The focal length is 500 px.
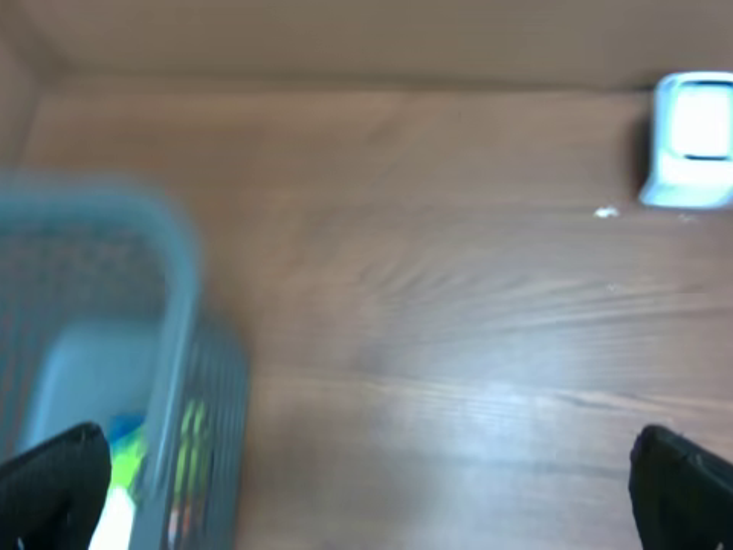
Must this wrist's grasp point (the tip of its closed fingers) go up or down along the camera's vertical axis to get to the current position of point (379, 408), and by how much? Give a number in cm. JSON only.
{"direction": "down", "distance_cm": 10.6}

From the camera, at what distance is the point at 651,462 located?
8.4 cm

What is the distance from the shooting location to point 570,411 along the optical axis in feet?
1.656

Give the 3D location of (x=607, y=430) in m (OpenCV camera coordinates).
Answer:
(0.241, 0.156, 0.496)

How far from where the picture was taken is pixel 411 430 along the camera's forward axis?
51.1 centimetres

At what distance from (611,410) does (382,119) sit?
0.428 meters

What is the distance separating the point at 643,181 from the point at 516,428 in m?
0.327

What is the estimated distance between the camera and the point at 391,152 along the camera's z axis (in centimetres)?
62.1

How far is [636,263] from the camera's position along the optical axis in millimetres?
550

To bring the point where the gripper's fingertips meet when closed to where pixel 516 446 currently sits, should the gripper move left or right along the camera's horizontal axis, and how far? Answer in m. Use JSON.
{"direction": "right", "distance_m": 0.153}

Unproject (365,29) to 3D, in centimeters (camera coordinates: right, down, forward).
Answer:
(-0.1, -28.7, 57.9)

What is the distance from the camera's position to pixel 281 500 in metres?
0.498

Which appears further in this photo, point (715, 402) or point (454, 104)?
point (454, 104)

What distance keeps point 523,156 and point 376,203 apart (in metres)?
0.188

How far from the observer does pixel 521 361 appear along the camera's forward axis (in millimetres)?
525

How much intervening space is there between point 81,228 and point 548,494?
466 mm

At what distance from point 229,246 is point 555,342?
38.6cm

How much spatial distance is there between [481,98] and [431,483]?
46.4 centimetres

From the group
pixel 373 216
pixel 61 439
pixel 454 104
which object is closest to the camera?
pixel 61 439

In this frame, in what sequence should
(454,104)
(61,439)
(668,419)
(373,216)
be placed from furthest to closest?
1. (454,104)
2. (373,216)
3. (668,419)
4. (61,439)

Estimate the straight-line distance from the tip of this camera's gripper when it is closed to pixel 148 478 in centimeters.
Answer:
20.5

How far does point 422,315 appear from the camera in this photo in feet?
1.803

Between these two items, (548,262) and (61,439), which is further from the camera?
(548,262)

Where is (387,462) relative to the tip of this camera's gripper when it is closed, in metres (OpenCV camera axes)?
(0.023, 0.156, 0.408)

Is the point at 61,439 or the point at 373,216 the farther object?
the point at 373,216

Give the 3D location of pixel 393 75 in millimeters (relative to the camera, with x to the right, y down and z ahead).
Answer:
(34, -259, 643)

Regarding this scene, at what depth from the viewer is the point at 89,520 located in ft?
0.285
